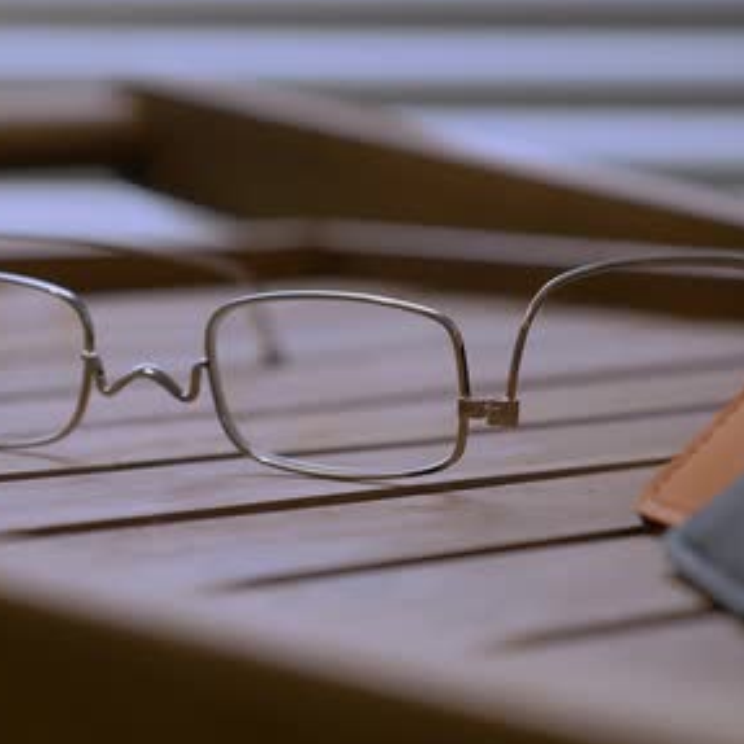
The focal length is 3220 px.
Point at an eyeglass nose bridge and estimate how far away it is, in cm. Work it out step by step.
Location: (149, 374)
Edge pixels: (89, 369), (203, 384)
Apparent size = sqrt((203 - 89)^2 + (384 - 369)^2) = 115 px
Physical size ≈ 2.1 cm
Depth = focal length * physical size / apparent size = 3220 * 2.1 / 115 = 58.8 cm
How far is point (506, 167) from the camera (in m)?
0.893
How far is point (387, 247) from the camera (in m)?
0.865
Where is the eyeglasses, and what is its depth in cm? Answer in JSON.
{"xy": [247, 364], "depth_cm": 69.4}
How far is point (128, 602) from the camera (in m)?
0.448
